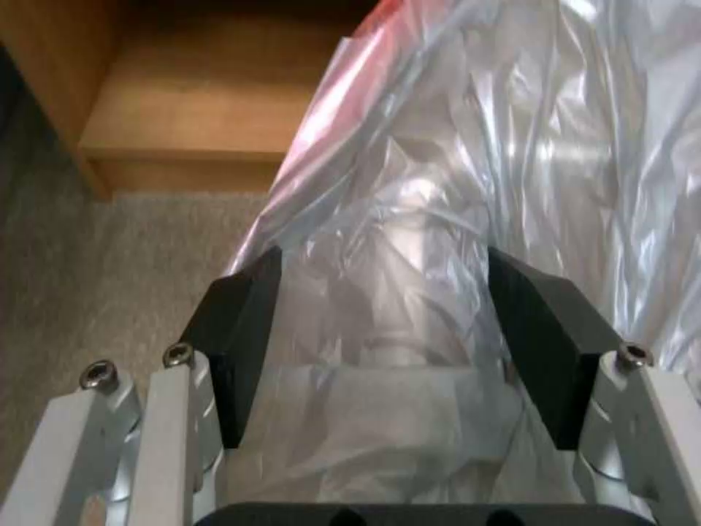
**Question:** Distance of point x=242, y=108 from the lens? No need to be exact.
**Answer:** around 41cm

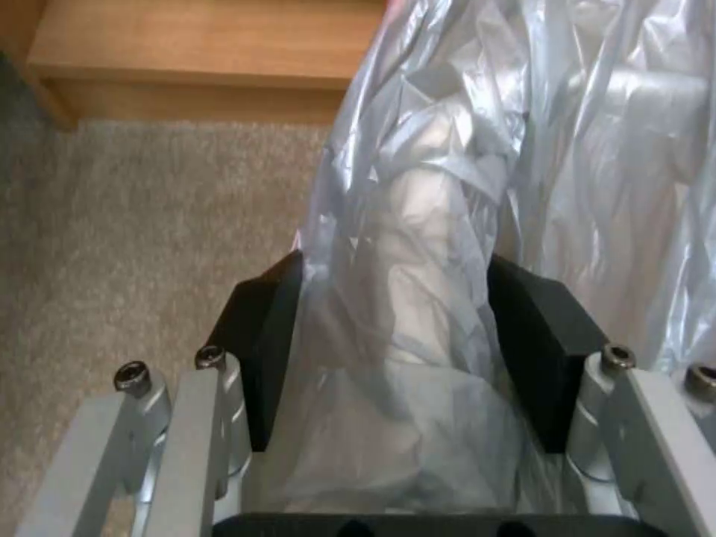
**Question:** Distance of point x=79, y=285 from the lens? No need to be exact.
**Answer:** around 33cm

